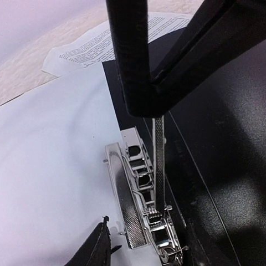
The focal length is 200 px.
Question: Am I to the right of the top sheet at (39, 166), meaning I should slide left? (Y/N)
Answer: Y

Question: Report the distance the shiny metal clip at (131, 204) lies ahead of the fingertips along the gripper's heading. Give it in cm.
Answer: roughly 1.6 cm

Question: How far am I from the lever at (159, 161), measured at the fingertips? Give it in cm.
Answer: roughly 3.7 cm

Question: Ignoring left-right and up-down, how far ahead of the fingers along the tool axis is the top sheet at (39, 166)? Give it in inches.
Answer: roughly 2.2 in

